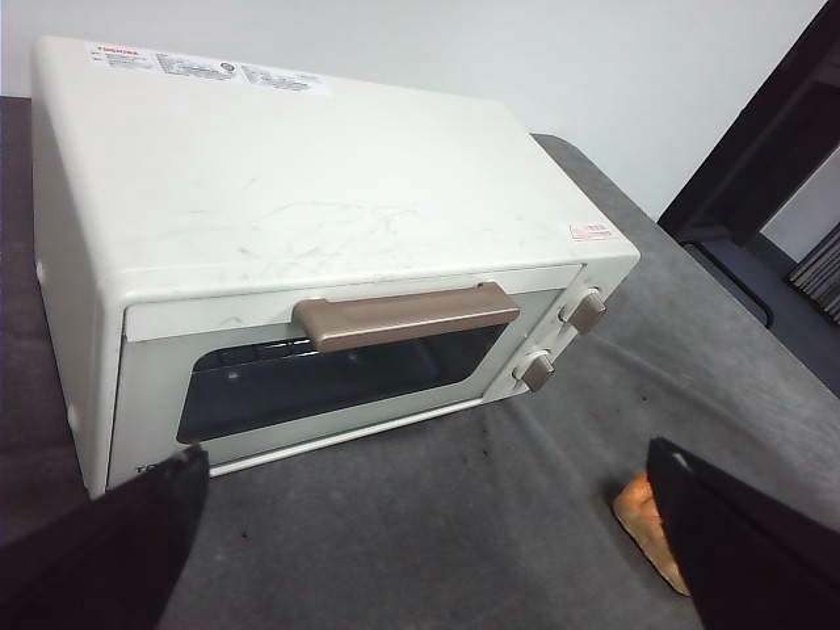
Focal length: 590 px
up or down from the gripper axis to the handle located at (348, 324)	down
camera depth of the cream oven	285 mm
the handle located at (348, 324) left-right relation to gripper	left
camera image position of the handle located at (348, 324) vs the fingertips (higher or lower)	higher
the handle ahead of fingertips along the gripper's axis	163 mm
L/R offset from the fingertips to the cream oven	66 mm to the left
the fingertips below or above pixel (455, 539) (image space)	above
